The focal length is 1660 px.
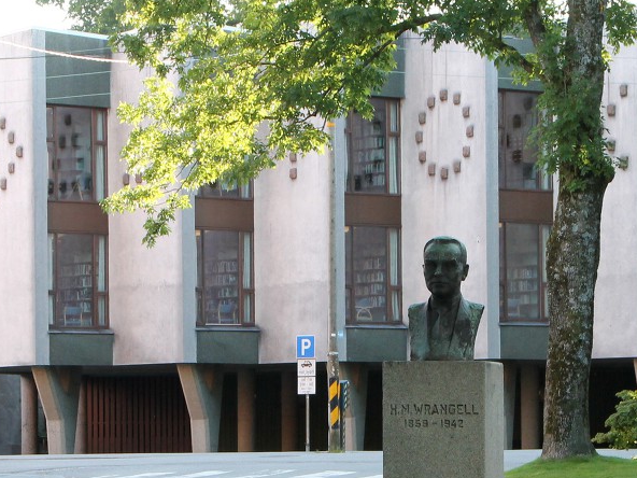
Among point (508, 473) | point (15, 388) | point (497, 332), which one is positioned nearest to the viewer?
point (508, 473)

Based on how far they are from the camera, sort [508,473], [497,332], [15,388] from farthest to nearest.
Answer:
[15,388], [497,332], [508,473]

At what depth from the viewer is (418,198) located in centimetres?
4619

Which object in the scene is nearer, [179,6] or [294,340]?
[179,6]

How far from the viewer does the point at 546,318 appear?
4635 centimetres

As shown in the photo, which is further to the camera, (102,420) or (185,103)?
(102,420)

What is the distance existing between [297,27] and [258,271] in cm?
1926

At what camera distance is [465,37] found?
26.3 meters

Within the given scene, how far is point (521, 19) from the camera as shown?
2704 centimetres

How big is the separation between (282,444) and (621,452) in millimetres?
17703

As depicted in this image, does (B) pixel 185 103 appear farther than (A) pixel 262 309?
No

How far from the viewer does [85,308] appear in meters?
46.8

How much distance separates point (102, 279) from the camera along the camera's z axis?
47.1m

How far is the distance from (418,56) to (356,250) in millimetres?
5595

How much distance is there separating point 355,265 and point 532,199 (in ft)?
17.0

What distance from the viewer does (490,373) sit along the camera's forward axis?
7.75m

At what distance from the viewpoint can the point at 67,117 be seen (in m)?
46.5

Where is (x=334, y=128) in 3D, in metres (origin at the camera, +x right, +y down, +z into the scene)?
(0.43, -3.00, 45.62)

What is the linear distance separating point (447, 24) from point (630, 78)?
1979cm

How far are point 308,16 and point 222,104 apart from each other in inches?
97.4

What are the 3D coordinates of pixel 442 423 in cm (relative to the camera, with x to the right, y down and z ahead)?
(58, 86, 776)

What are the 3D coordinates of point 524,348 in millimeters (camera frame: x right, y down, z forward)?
(5702, 3018, 45851)

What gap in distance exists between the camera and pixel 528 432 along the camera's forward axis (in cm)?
4865
